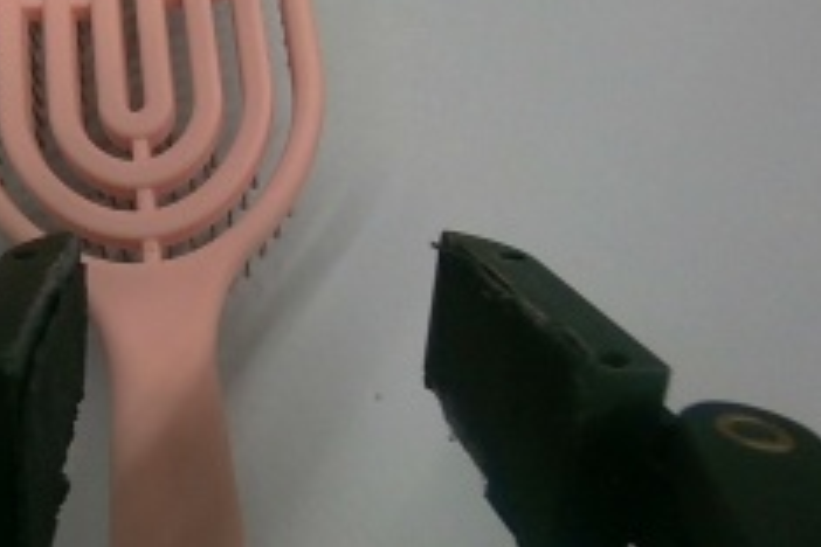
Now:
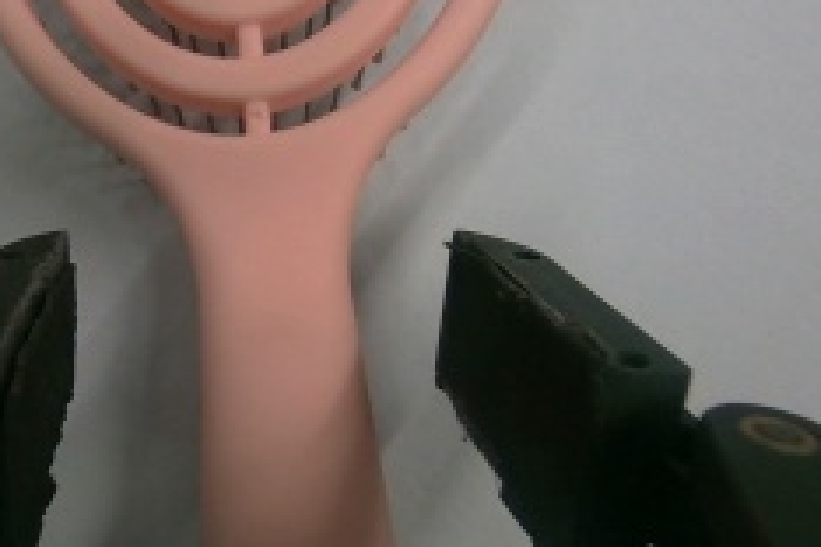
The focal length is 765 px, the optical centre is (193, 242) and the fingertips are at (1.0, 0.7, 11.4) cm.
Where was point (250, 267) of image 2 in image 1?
[145, 352]
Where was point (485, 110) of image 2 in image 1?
[327, 241]
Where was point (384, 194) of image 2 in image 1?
[254, 304]
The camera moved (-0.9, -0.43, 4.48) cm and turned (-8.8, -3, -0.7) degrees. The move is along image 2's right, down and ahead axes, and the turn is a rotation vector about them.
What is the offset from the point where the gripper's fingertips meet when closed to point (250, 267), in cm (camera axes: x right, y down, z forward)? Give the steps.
Match in image 1: (145, 352)
Lens distortion: small
Without the rotation = (145, 352) rotated by (8.8, 3, 0.7) degrees = (185, 233)
Disparity in x = 185 − 250 = -65 px
Pixels from centre = 185 − 193 = -8 px
Depth = (focal length × move right − pixels from centre × move ahead) ÷ disparity = (765 × (-0.9) − (-8) × 4.48) ÷ (-65) = (-688.5 − (-35.84)) ÷ (-65) = -652.66 ÷ (-65) = 10.0 cm
Right of the camera = (x − centre x) × depth ÷ focal length = (250 − 193) × 10.0 ÷ 765 = 0.7 cm
Down from the camera = (y − centre y) × depth ÷ focal length = (267 − 242) × 10.0 ÷ 765 = 0.3 cm
From the fingertips = (right, down, depth) − fingertips = (0.7, 0.3, 10.0) − (1.0, 0.7, 11.4) = (-0.3, -0.4, -1.4) cm
Would the fingertips close on that exact spot? yes
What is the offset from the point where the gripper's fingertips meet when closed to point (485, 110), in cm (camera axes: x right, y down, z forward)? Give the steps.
Match in image 1: (327, 241)
Lens distortion: small
Without the rotation = (327, 241) rotated by (8.8, 3, 0.7) degrees = (371, 124)
Disparity in x = 371 − 485 = -114 px
Pixels from centre = 371 − 193 = 178 px
Depth = (focal length × move right − pixels from centre × move ahead) ÷ disparity = (765 × (-0.9) − 178 × 4.48) ÷ (-114) = (-688.5 − 797.44) ÷ (-114) = -1485.94 ÷ (-114) = 13.0 cm
Right of the camera = (x − centre x) × depth ÷ focal length = (485 − 193) × 13.0 ÷ 765 = 5.0 cm
Down from the camera = (y − centre y) × depth ÷ focal length = (110 − 242) × 13.0 ÷ 765 = -2.2 cm
From the fingertips = (right, down, depth) − fingertips = (5.0, -2.2, 13.0) − (1.0, 0.7, 11.4) = (4.0, -2.9, 1.6) cm
Would the fingertips close on that exact spot? no
